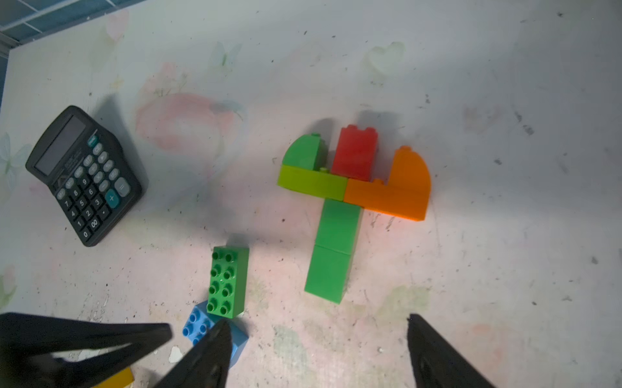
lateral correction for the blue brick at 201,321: left
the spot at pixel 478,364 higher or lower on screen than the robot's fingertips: lower
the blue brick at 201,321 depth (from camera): 0.231 meters
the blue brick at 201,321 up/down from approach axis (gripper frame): 0.122 meters down
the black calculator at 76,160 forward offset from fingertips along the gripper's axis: 0.236 meters
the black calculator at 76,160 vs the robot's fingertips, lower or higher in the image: higher
